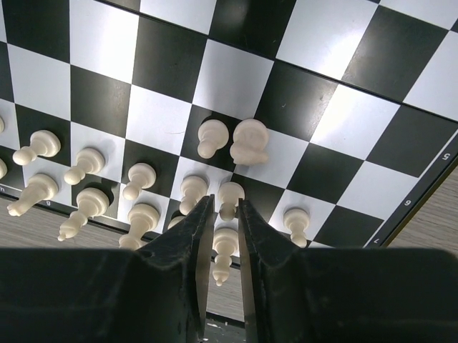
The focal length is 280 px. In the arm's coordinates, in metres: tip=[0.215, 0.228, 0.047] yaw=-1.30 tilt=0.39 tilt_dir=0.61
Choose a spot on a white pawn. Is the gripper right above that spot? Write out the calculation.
White pawn: at (230, 192)
Where the gripper would land: (224, 204)
Offset right in the image: about 0.001 m
Offset up in the image: about 0.001 m
Image right, in the arm's axes = (cos(yaw), sin(yaw)) = (cos(-1.30), sin(-1.30)) = (0.267, -0.964)
Image up, in the arm's axes = (-sin(yaw), cos(yaw)) = (0.964, 0.267)
Move = offset right * image right + offset up * image up = 0.001 * (0.267, -0.964) + 0.001 * (0.964, 0.267) = (0.001, -0.001) m
New position = tip + move = (0.215, 0.228) + (0.001, -0.001) = (0.216, 0.227) m
Length of the move = sqrt(0.001^2 + (-0.001)^2) = 0.001 m
Lined up (within 0.02 m)? 0.001 < 0.02, so yes
